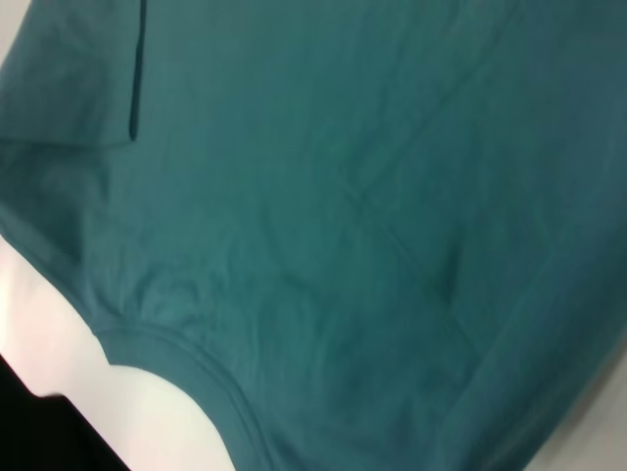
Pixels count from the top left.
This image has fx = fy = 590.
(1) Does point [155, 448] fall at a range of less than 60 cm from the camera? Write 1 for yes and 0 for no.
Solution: 1
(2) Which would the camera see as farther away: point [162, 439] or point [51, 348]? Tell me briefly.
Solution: Point [51, 348] lies farther out.
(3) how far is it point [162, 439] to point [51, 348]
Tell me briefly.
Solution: Somewhere around 15.0 cm.
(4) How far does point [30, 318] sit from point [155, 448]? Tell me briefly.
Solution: I get 19.6 cm.
